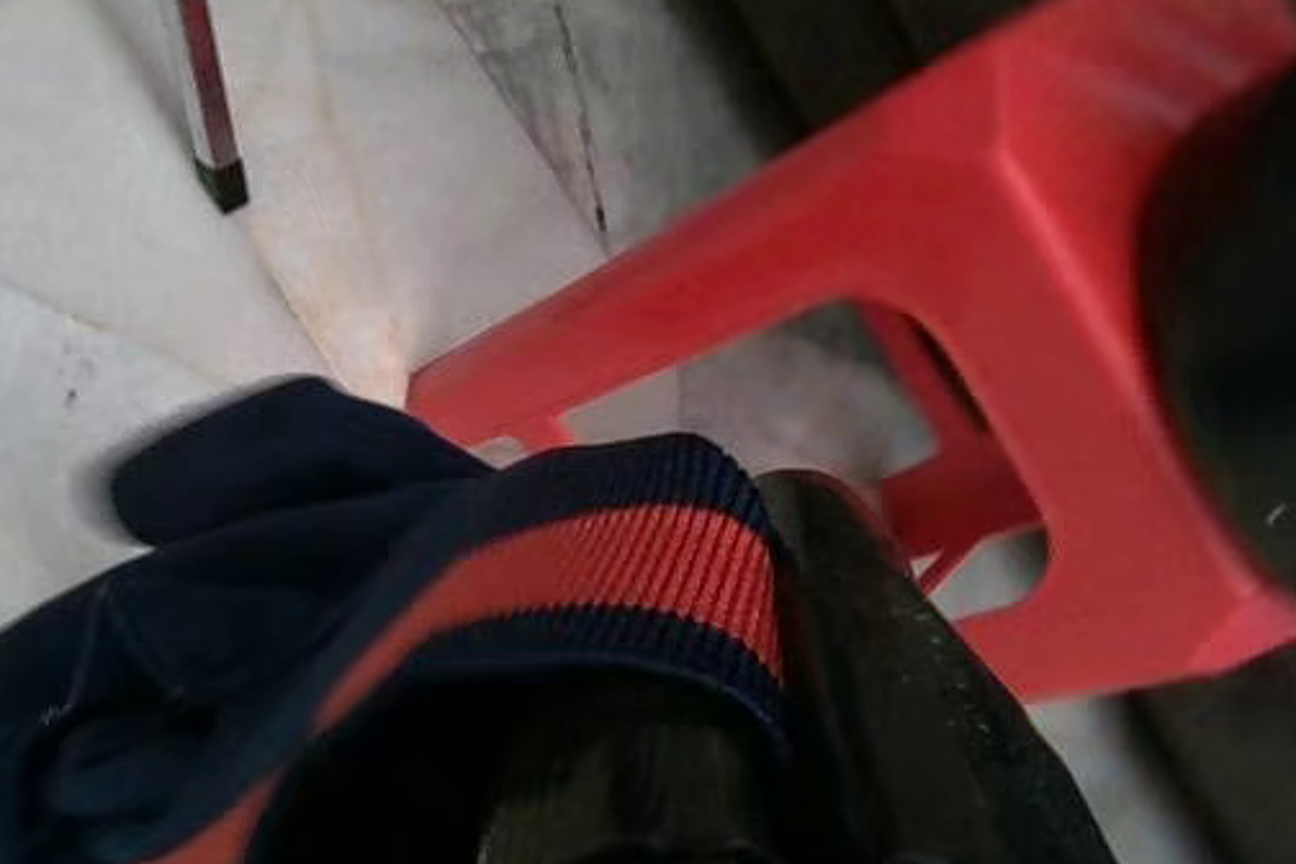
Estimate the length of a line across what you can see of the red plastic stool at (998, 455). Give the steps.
Physical size ≈ 27.1 cm
Opposite edges: (813, 142), (1135, 684)
Size in pixels = √((1135 − 813)² + (684 − 142)²) = 630 px
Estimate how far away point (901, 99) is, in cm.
42.6
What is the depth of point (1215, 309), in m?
0.375
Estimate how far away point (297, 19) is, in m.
0.738
